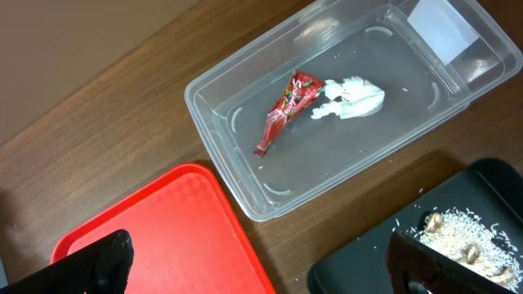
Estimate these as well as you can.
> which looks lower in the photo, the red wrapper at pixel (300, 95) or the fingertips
the fingertips
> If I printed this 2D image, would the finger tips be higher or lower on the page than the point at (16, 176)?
lower
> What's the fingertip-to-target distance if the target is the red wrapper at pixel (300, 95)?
around 11.9in
